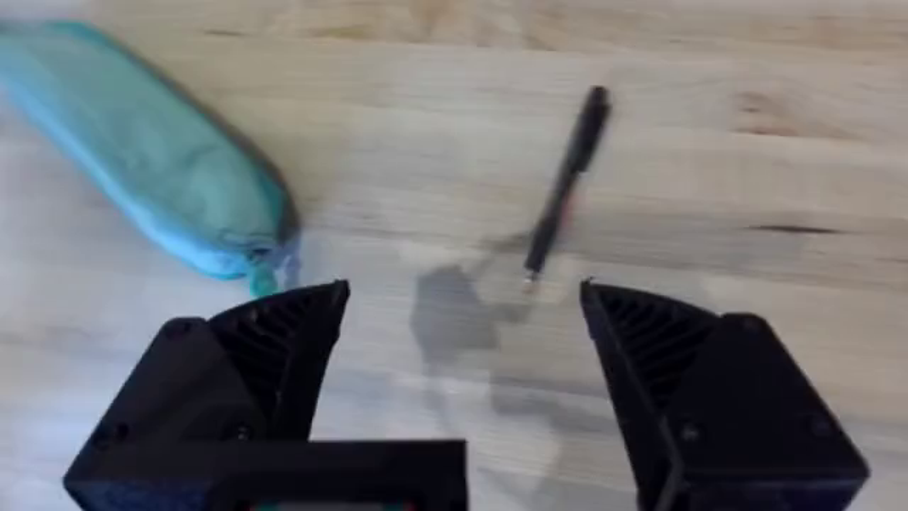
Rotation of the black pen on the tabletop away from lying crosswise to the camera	69°
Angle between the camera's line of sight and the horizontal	83°
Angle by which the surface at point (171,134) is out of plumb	32°
